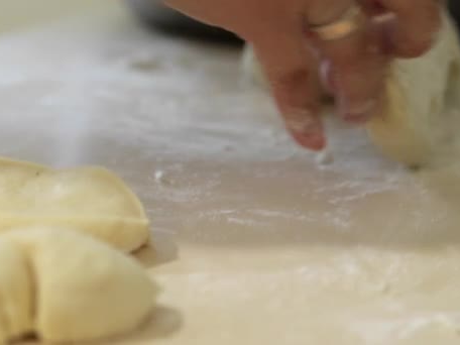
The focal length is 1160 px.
Question: the point at [55, 118] further from lens than the gold ring
(Y/N)
Answer: Y

Question: What's the length of the vector from the point at [362, 229] to the point at [449, 230] in millimeters?
Answer: 33 mm

Question: What's the range from the camera to the raw dough seen at [24, 202] in millimeters?
Answer: 413 mm

Question: what depth is the point at [362, 229] at
(in millimeters)
Answer: 438 mm

Question: I want to know how far the point at [449, 230] is from the camera. (in millimeters)
Answer: 439 mm

